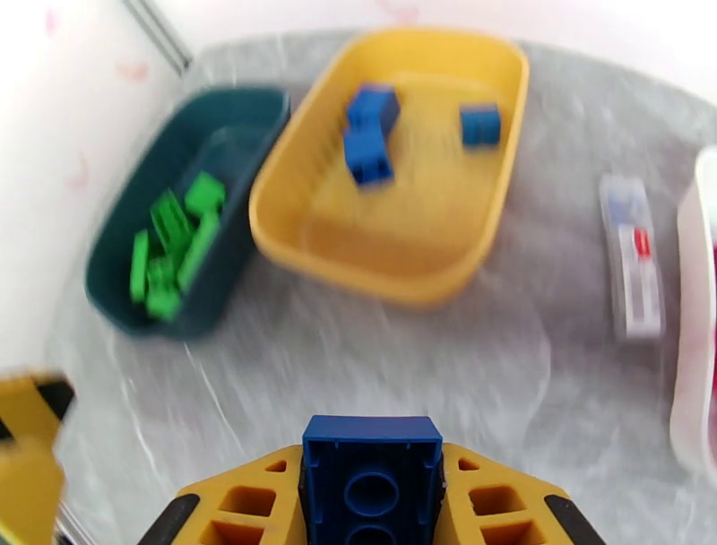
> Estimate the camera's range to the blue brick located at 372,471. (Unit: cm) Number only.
8
